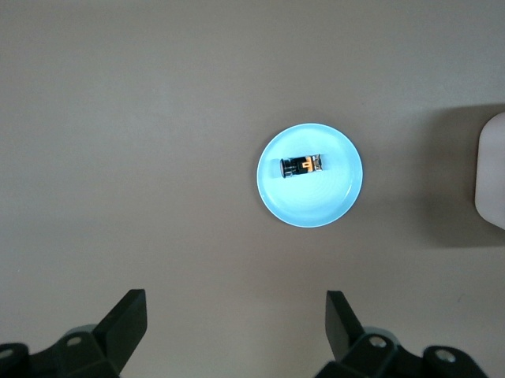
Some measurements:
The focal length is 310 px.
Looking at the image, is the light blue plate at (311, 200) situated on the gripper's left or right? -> right
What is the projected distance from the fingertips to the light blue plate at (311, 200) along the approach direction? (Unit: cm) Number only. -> 40.1
